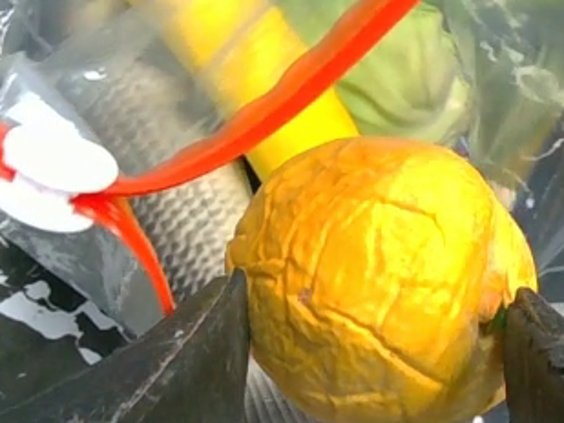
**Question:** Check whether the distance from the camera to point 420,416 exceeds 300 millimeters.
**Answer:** no

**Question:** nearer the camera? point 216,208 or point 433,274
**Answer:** point 433,274

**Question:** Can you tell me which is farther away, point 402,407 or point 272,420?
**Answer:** point 272,420

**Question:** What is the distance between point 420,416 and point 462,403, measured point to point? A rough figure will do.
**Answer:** approx. 8 millimeters

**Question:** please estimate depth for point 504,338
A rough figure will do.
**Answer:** approx. 129 millimeters

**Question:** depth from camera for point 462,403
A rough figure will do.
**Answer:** approx. 133 millimeters

